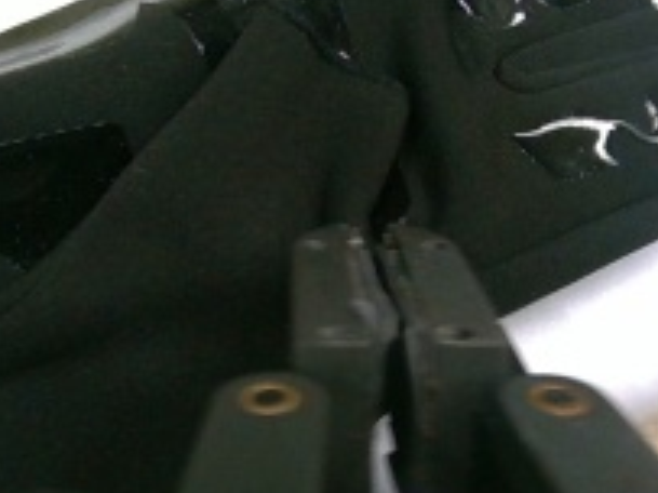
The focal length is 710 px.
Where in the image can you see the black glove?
[108, 261]

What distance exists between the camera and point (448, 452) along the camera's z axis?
0.251ft

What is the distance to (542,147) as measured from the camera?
117mm

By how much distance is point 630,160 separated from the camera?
0.12 m

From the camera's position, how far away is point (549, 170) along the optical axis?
11.5cm

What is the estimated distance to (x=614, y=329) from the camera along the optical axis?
111 mm

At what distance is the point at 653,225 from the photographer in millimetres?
110
